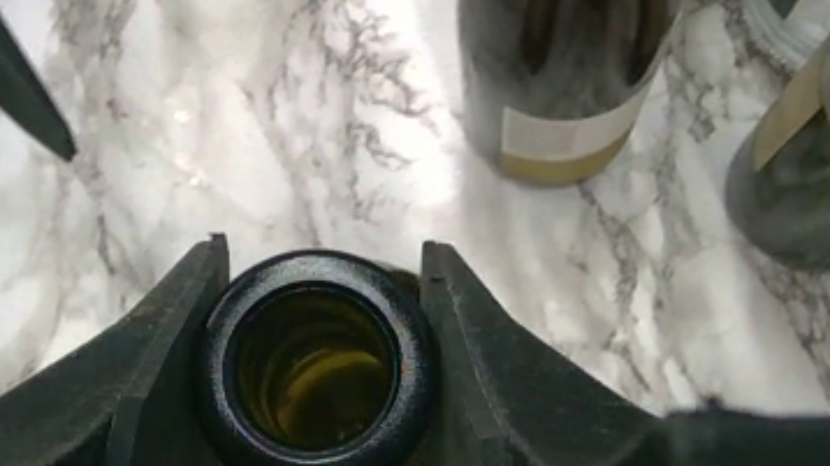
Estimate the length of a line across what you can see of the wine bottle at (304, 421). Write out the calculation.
Real size ~ 2.9 cm
Opposite edges: (202, 421), (430, 421)
Size in pixels = 430 - 202 = 228 px
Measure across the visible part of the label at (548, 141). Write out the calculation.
Real size ~ 5.3 cm
Opposite edges: (501, 152), (632, 124)
Size in pixels = sqrt((632 - 501)**2 + (152 - 124)**2) = 134 px
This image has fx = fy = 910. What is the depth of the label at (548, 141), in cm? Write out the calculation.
Depth = focal length * real size / size in pixels = 910 * 5.3 / 134 = 36.0 cm
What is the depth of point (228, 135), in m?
0.445
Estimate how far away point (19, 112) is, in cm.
24.5
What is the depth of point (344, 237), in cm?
42.2
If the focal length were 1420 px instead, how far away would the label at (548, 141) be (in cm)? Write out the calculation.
Depth = focal length * real size / size in pixels = 1420 * 5.3 / 134 = 56.2 cm
